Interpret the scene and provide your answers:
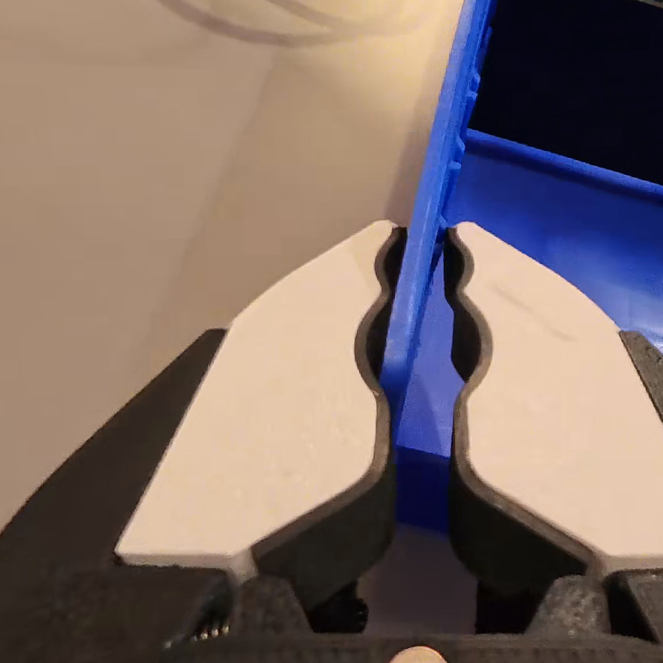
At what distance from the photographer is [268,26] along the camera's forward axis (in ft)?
0.811

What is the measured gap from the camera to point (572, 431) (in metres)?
0.075

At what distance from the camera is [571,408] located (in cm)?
7.8

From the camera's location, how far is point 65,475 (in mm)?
81

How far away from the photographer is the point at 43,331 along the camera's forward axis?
0.202m

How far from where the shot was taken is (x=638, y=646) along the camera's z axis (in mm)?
52

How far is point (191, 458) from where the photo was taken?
0.080 metres
